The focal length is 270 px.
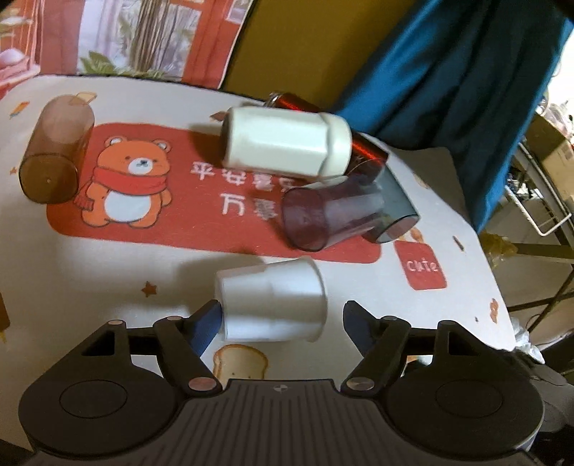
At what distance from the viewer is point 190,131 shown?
302 mm

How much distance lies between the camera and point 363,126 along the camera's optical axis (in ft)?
1.714

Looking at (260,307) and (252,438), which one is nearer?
(252,438)

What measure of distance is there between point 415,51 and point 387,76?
7.6 cm

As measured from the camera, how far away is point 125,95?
299mm

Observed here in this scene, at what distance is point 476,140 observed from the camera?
0.401m

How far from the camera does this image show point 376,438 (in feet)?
0.134

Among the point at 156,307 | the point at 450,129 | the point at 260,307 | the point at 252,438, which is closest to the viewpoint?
the point at 252,438

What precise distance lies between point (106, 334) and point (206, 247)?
147mm

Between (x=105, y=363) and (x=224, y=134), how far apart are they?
25.3 centimetres

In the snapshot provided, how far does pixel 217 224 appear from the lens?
24.0 centimetres

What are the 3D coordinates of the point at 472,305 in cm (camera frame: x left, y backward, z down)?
(-30.0, -33.7, 10.1)

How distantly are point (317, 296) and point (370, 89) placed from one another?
45.1 centimetres

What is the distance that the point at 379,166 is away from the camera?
12.03 inches

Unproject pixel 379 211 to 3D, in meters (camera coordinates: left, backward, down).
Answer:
(-0.099, -0.262, -0.031)

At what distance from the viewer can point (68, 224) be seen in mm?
174

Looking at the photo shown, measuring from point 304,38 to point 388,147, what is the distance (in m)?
0.298

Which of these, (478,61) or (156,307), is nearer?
(156,307)

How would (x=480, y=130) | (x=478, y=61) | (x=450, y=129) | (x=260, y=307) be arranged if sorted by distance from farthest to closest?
(x=450, y=129)
(x=480, y=130)
(x=478, y=61)
(x=260, y=307)

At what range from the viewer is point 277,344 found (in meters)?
0.198

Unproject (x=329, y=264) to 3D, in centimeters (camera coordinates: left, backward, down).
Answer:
(-4.7, -26.7, 2.2)

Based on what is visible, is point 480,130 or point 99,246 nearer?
point 99,246

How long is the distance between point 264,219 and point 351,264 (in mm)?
103
